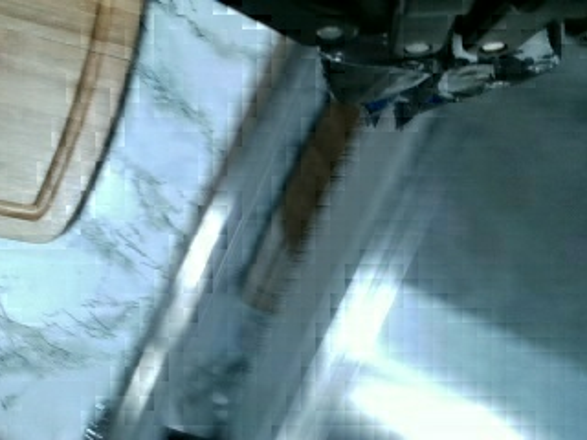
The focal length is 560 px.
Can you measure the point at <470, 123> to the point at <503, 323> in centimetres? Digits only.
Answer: 7.7
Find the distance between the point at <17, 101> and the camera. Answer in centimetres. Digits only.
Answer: 34.5
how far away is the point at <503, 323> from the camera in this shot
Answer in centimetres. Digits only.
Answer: 21.6
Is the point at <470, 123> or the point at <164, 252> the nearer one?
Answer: point at <470, 123>
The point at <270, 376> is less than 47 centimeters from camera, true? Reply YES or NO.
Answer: YES
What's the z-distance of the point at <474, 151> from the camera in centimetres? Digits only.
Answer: 20.7
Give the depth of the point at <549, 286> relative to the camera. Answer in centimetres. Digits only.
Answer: 21.8
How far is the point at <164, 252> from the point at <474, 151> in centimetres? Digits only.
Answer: 25.0
